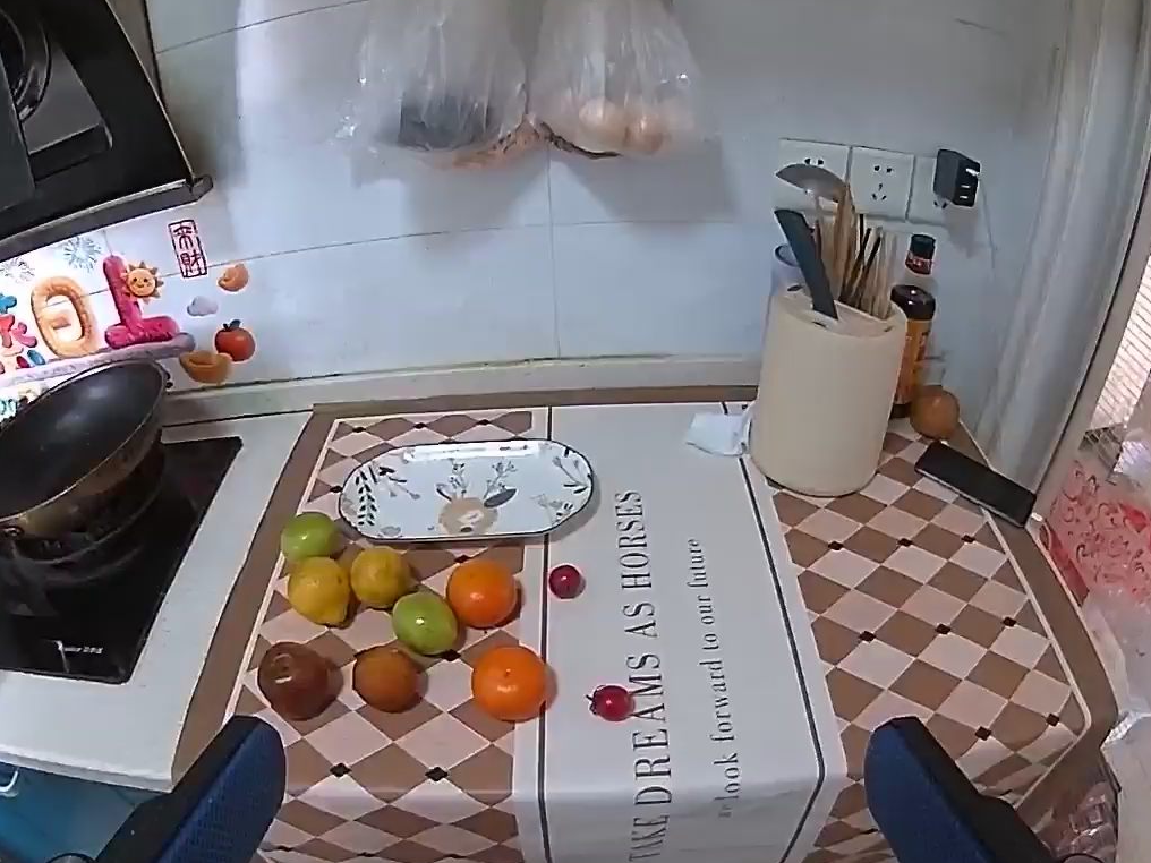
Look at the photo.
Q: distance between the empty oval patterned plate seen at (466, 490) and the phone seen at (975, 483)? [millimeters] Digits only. 608
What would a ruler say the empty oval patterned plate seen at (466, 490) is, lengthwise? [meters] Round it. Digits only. 0.29
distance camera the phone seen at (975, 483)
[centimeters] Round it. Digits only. 75
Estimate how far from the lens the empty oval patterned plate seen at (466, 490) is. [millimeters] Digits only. 773
